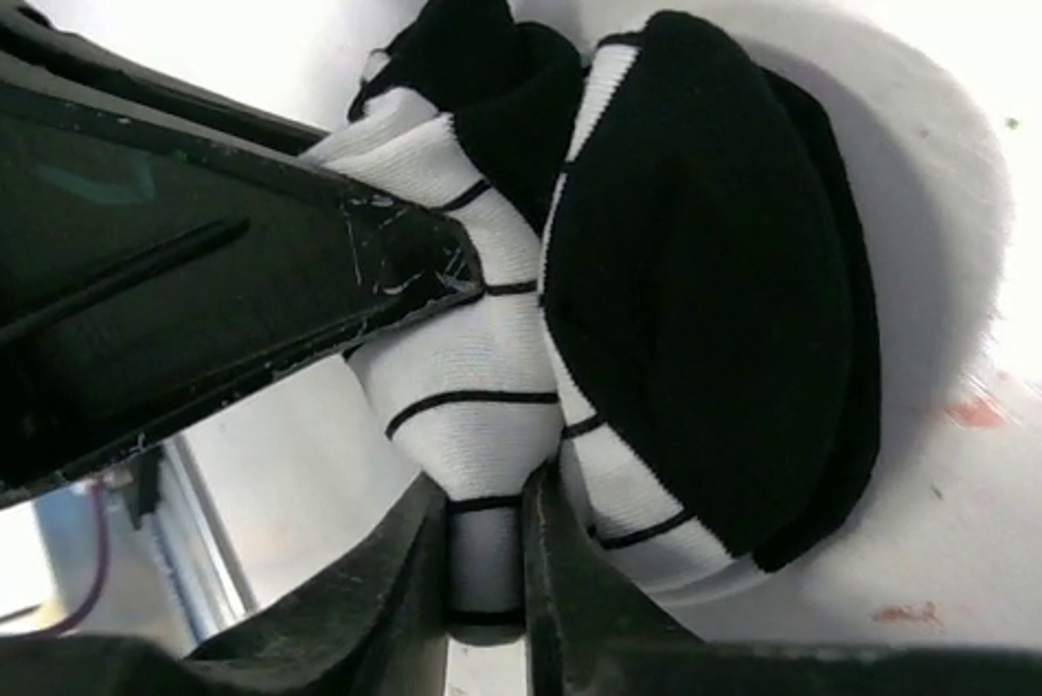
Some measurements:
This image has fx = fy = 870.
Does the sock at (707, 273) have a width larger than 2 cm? yes
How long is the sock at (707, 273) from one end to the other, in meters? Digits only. 0.075
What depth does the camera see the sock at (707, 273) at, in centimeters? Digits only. 10.7
